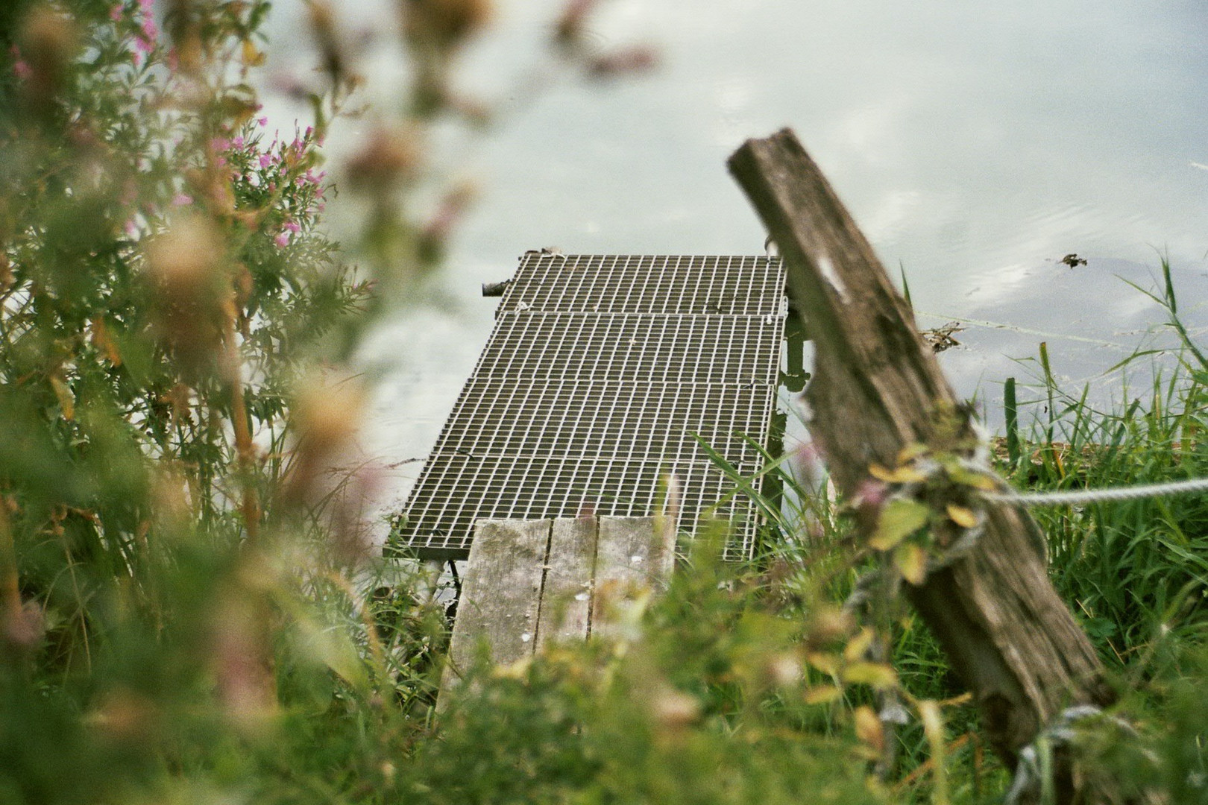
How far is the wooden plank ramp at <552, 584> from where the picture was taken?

381.6 centimeters

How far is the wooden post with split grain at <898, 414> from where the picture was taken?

238.7 centimeters

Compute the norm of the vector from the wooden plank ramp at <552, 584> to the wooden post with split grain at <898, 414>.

156.0 centimeters

